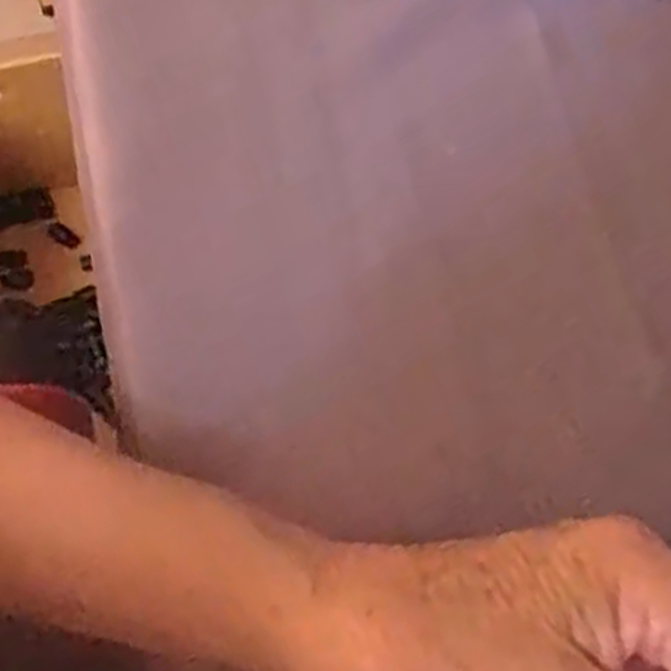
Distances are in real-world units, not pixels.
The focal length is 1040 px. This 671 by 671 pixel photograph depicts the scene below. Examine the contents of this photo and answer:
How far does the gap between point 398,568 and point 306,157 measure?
0.157 m

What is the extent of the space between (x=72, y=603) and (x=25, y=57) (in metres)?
0.596

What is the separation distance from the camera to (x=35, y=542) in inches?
10.36

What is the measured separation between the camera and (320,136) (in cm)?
35.7

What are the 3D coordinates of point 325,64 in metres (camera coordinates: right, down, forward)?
(-0.004, -0.095, 0.366)

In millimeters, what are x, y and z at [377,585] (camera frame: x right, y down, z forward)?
(10, 58, 244)

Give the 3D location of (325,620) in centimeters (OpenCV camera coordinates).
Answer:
(-0.3, 6.6, 24.2)

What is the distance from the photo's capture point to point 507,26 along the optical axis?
382mm

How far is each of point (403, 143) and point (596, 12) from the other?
0.091 m

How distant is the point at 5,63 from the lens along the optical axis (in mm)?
764

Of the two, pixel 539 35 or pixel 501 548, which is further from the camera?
pixel 539 35

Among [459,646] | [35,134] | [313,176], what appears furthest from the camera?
[35,134]

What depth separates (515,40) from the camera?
1.247ft

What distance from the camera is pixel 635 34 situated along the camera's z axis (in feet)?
1.253

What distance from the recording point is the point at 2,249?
884mm

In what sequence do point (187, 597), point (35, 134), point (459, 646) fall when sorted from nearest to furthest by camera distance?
point (459, 646)
point (187, 597)
point (35, 134)

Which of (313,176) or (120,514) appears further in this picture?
(313,176)

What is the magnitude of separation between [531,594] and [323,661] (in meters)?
0.050

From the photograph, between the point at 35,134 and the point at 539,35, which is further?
the point at 35,134

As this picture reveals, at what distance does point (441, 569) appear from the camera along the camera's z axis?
0.247 meters

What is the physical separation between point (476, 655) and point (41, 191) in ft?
2.396

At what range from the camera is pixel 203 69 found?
0.382 m

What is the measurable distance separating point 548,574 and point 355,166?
163mm
